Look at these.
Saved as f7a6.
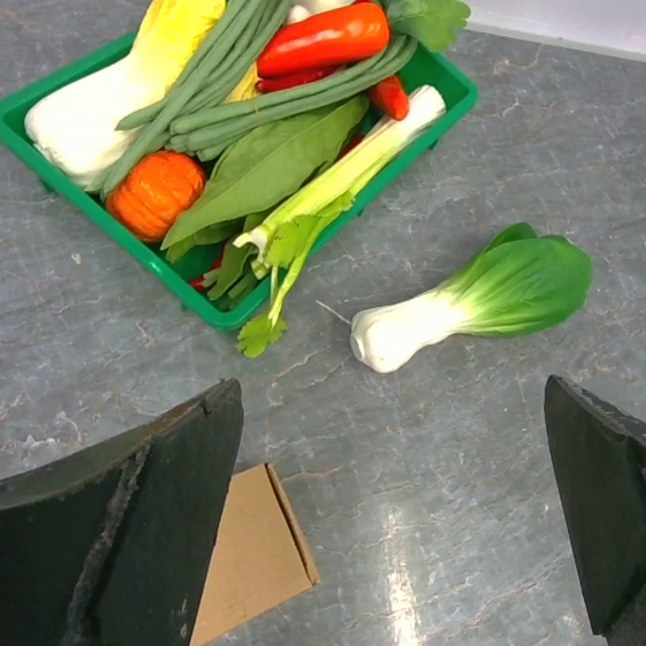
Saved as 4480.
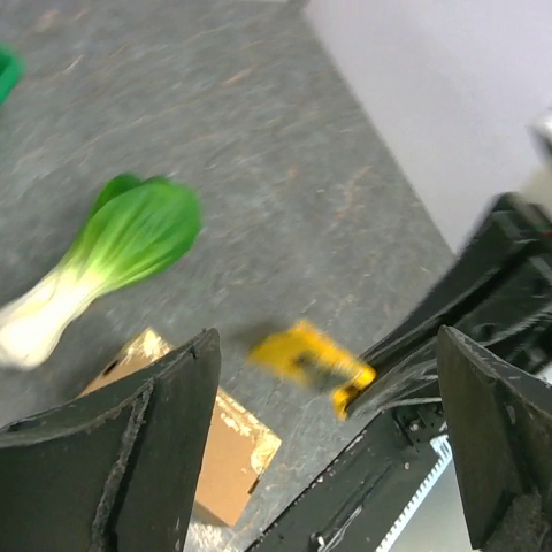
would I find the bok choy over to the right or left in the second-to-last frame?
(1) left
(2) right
2
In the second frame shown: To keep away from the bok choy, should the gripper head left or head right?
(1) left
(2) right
2
